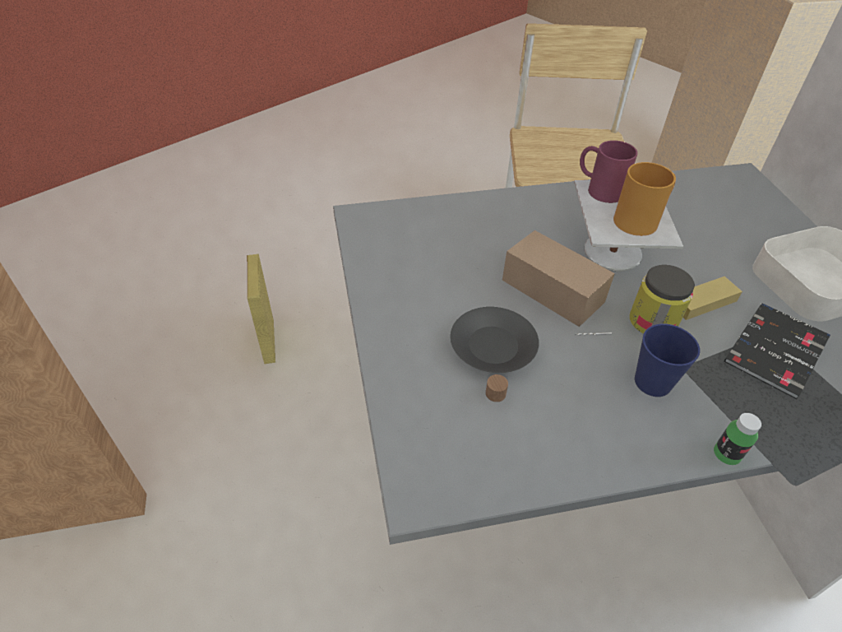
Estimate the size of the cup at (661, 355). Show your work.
True size ~ 11.9 cm
Endpoints: (637, 385), (683, 329)
Size in the image = sqrt((683 - 637)**2 + (385 - 329)**2) = 72 px
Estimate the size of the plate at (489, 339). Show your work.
True size ~ 15.7 cm
Endpoints: (451, 339), (538, 339)
Size in the image = 538 - 451 = 87 px
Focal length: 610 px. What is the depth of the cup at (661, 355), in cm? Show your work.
Depth = focal length * true size / size in the image = 610 * 11.9 / 72 = 100.8 cm
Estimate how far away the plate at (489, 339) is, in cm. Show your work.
Depth = focal length * true size / size in the image = 610 * 15.7 / 87 = 110.1 cm
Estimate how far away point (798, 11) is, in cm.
200.9
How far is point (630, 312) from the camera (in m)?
1.159
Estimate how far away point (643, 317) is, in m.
1.109
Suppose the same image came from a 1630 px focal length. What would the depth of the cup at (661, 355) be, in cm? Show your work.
Depth = focal length * true size / size in the image = 1630 * 11.9 / 72 = 269.4 cm
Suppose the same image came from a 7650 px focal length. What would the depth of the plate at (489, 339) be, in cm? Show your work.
Depth = focal length * true size / size in the image = 7650 * 15.7 / 87 = 1380.5 cm
